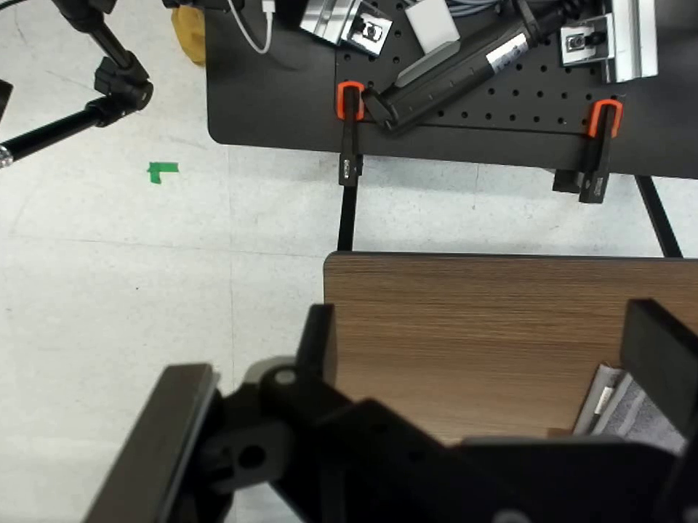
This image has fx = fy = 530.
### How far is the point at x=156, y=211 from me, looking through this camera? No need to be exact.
about 1.43 m

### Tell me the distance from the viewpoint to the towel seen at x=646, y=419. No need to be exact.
about 0.66 m

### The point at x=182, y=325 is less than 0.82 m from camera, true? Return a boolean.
false

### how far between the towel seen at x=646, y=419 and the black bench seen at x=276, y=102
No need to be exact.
about 0.60 m

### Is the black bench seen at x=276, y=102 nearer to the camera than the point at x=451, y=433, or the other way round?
the black bench seen at x=276, y=102

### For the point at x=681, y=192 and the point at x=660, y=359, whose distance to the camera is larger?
the point at x=681, y=192

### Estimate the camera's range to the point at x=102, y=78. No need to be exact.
about 0.57 m

